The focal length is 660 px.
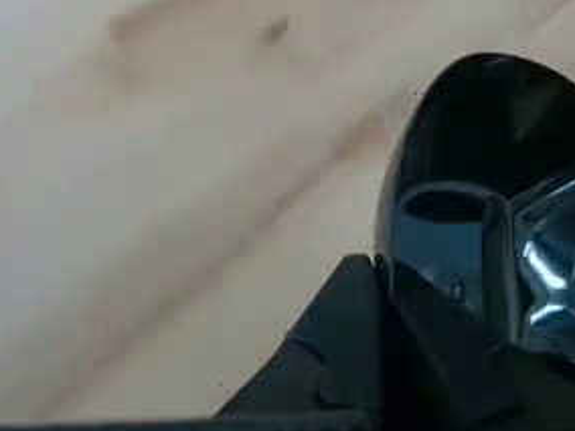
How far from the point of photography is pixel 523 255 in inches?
5.29

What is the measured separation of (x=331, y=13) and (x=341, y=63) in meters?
0.030

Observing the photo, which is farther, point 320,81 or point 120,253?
point 320,81

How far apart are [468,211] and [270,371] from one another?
0.073 m

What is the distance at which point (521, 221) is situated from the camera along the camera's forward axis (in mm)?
135

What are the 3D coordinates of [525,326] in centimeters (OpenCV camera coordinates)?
(4.8, 2.2, 13.0)

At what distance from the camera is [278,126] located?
12.48 inches

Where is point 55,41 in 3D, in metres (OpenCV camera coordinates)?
(-0.106, -0.080, 0.302)

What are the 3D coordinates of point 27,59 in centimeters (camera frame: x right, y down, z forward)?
(-11.6, -7.0, 29.6)

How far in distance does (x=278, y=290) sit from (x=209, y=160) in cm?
6.7

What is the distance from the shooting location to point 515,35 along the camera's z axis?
36.5 cm

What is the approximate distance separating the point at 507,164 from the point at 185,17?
0.226 meters

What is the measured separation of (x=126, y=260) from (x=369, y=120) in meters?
0.136

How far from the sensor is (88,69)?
0.991 ft

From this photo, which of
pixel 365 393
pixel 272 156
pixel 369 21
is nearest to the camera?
pixel 365 393

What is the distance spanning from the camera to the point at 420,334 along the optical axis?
3.09 inches

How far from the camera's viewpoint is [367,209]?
31.7cm

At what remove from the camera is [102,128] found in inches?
11.69

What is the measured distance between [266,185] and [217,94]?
5.0cm

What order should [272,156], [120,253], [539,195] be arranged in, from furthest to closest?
[272,156] → [120,253] → [539,195]

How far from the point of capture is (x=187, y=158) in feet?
0.993

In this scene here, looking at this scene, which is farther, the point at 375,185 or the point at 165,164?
the point at 375,185

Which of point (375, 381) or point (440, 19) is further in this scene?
point (440, 19)
